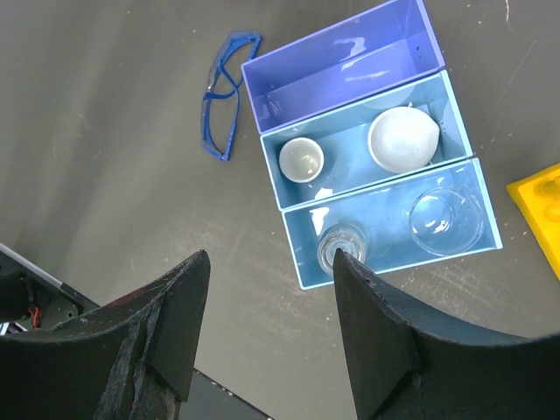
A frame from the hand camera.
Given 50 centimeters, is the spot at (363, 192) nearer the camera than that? yes
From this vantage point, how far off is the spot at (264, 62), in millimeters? roughly 333 millimeters
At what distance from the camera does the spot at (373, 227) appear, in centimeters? roughly 36 centimeters
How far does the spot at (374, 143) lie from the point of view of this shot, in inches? roughly 13 inches
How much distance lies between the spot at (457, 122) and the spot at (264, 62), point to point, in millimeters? roughly 184 millimeters
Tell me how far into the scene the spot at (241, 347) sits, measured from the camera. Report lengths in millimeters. roughly 399 millimeters
